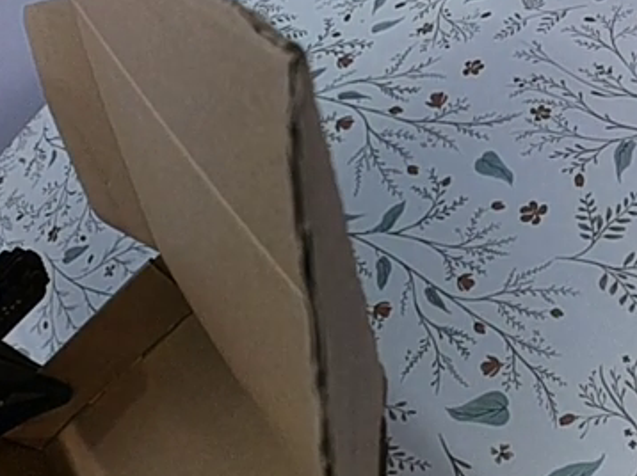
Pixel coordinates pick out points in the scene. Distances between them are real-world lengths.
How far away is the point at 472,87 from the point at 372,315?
188 millimetres

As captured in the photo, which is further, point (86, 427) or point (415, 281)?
point (86, 427)

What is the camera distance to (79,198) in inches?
22.46

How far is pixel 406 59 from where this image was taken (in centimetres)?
47.4

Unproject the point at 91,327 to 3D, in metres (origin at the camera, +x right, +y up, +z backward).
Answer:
(-0.155, -0.062, -0.395)

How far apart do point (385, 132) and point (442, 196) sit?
79 millimetres

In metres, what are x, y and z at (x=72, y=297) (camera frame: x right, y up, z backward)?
(-0.214, -0.053, -0.499)

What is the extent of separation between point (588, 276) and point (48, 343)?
0.420 meters

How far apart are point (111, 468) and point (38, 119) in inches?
19.32

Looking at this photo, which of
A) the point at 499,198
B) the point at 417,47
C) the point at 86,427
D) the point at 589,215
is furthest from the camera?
the point at 417,47

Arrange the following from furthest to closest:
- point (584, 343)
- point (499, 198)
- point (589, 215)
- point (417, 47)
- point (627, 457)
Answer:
point (417, 47) → point (499, 198) → point (589, 215) → point (584, 343) → point (627, 457)

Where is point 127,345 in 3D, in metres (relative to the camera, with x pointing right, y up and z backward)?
(-0.136, -0.077, -0.415)

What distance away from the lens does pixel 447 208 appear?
0.384 metres

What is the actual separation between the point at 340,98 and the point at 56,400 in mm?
318

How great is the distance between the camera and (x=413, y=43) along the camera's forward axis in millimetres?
482

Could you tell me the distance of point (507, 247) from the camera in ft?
1.154

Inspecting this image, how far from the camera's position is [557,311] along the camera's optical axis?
31.8 cm

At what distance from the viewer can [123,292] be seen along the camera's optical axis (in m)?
0.393

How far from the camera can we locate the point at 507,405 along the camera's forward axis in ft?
0.997

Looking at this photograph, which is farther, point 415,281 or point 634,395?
point 415,281

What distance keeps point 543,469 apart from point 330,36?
41.0 centimetres

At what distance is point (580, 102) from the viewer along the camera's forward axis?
1.250 feet

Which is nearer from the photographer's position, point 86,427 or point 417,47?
point 86,427
